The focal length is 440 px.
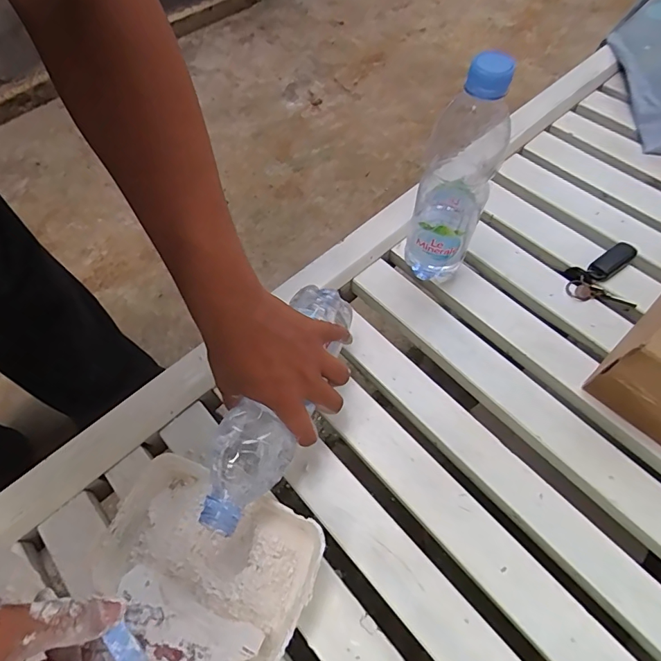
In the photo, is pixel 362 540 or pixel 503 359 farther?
pixel 503 359

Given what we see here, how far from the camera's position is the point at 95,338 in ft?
2.16

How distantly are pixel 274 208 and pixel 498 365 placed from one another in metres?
0.79

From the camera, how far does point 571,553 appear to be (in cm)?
39.1

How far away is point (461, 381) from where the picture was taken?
18.61 inches

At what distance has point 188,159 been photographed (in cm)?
28.4

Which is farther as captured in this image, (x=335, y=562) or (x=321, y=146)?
(x=321, y=146)

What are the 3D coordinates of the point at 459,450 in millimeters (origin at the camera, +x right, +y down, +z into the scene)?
(123, 114, 432)

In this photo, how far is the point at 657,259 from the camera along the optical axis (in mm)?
538

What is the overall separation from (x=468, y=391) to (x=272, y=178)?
90.1 cm

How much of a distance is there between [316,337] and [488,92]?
8.90 inches

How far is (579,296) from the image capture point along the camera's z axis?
1.688 feet

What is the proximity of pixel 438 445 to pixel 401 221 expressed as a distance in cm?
27.4

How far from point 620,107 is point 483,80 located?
1.720 ft

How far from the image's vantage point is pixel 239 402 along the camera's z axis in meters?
0.37

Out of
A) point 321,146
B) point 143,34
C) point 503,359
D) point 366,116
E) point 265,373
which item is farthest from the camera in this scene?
point 366,116

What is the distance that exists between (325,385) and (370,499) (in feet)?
0.41

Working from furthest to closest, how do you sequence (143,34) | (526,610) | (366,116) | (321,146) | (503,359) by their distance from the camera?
1. (366,116)
2. (321,146)
3. (503,359)
4. (526,610)
5. (143,34)

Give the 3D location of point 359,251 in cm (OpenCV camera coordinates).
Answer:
(3.5, -9.8, 54.3)

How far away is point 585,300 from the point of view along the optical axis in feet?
1.68

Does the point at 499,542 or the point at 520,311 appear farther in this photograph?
the point at 520,311

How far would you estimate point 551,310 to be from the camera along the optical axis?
1.678 feet

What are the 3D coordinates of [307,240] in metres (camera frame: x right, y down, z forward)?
(-0.056, -0.219, 1.067)
